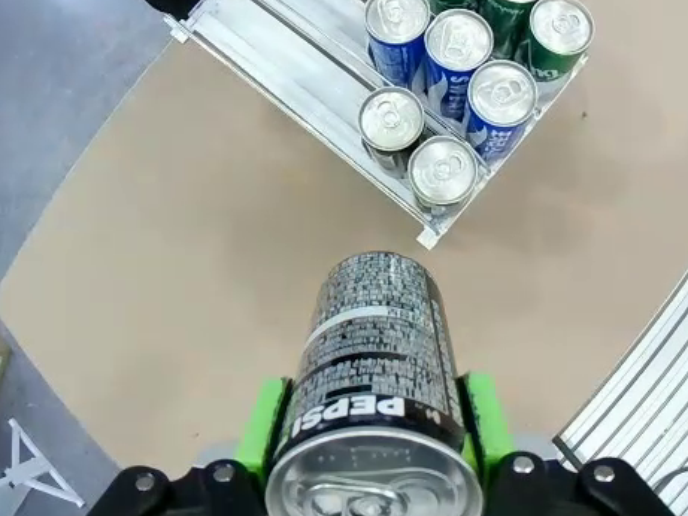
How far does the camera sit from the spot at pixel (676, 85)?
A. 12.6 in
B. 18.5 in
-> B
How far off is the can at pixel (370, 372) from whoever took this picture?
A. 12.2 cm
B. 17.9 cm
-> A
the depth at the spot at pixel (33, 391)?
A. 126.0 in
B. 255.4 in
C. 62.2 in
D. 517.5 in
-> C
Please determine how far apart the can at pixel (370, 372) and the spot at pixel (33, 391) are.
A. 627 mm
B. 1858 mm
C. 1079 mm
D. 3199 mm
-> B
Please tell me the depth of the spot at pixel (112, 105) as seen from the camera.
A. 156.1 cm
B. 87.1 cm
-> A
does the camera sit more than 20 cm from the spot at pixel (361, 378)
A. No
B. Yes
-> A
